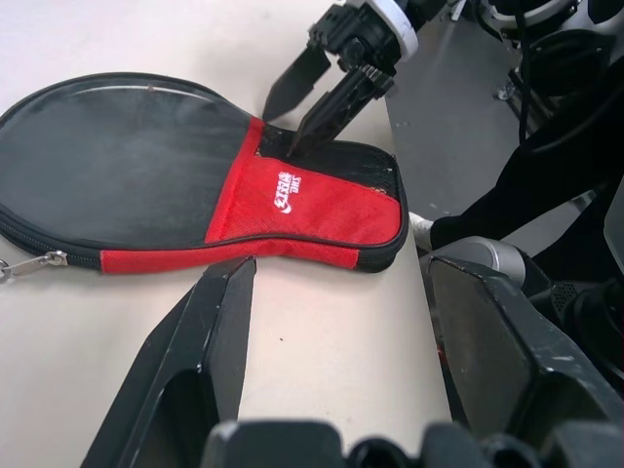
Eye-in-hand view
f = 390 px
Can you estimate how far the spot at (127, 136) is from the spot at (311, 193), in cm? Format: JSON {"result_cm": 13.1}
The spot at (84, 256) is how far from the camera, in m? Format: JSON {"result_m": 0.195}
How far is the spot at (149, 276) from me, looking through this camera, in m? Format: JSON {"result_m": 0.208}
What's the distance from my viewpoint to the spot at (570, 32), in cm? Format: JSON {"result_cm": 26.5}
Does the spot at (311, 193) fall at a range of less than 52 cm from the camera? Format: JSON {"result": true}
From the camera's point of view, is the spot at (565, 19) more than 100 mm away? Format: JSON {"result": true}
